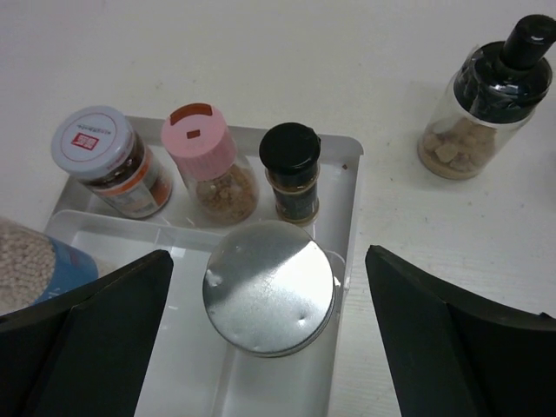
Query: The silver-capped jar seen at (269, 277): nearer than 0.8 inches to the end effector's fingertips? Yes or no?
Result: Yes
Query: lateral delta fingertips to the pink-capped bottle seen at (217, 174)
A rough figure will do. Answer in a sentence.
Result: The arm's lateral step to align the jaws with the pink-capped bottle seen at (217, 174) is 4 centimeters left.
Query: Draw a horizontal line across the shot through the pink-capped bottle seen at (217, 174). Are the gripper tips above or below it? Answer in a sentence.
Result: In the shot, the gripper tips are below the pink-capped bottle seen at (217, 174).
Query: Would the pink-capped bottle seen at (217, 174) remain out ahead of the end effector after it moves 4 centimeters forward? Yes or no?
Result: Yes
